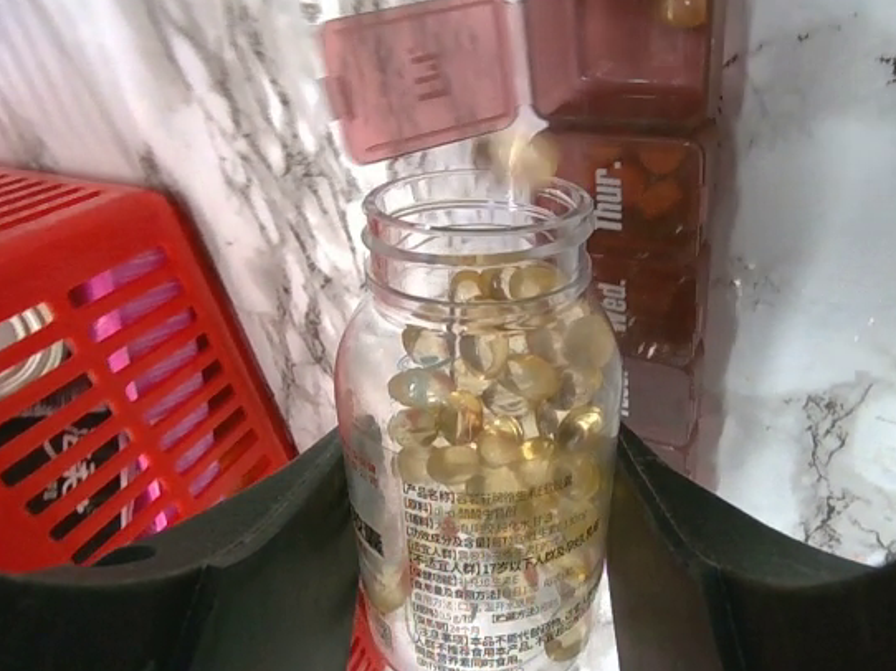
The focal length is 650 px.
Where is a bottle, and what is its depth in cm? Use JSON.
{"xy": [480, 366], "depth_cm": 9.7}
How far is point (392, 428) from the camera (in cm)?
10.1
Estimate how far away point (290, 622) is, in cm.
9.0
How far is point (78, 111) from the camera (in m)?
0.265
